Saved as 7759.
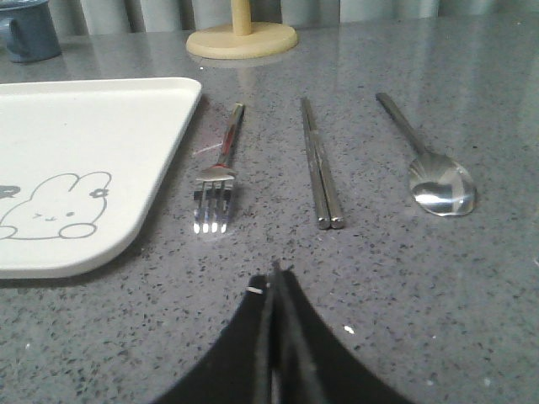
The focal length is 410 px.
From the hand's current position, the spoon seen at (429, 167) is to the right.
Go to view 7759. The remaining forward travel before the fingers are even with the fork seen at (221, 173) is 14.0cm.
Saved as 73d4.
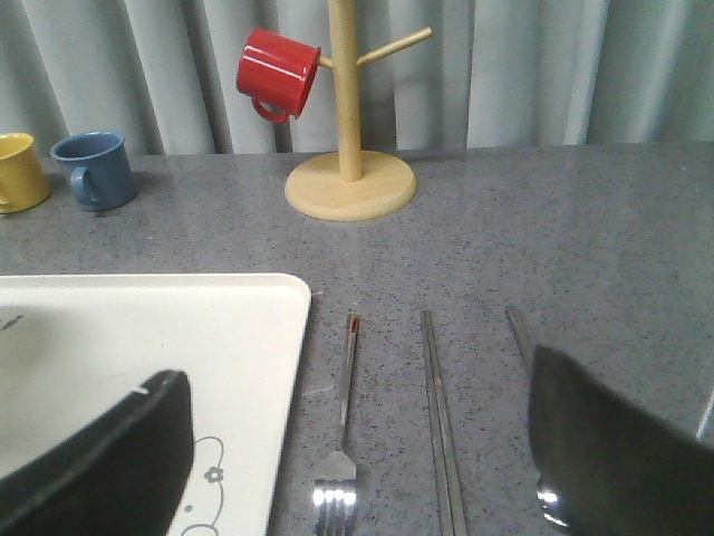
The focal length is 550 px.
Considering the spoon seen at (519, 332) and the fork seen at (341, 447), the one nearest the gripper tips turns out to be the fork.
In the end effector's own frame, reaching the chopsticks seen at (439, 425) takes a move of 5.1cm right, 15.8cm down and 20.0cm forward.
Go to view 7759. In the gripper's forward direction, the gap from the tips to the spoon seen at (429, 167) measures 15.2cm.
